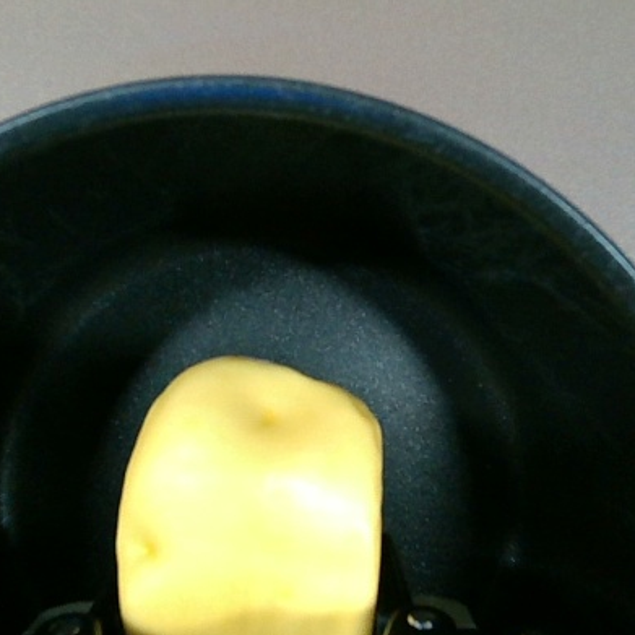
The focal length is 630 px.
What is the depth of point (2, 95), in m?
0.19
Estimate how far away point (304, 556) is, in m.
0.12
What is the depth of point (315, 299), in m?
0.18
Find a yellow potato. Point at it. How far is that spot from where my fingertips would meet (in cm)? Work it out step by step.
Where the fingertips would meet: at (262, 566), depth ≈ 16.4 cm
Yellow potato: at (247, 530), depth ≈ 11.8 cm
Forward = object depth - fingertip depth = 11.8 - 16.4 = -4.6 cm
Right of the fingertips ≈ 0.0 cm
Down from the fingertips ≈ -2.3 cm
Total distance = √(forward² + right² + down²) = √((-4.6)² + 0.0² + (-2.3)²) = 5.1 cm
